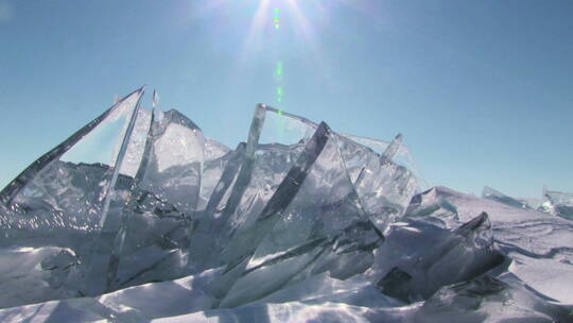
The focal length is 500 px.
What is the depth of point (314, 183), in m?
2.07
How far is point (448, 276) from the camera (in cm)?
191.6
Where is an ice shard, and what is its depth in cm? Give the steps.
Location: (301, 230)
Endpoints: (229, 306), (348, 176)
Apparent size = √((348 − 229)² + (306 − 176)²) = 176 px
True size ≈ 70.0 cm
Depth = focal length × true size / apparent size = 500 × 70.0 / 176 = 198.9 cm
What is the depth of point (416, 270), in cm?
199.7
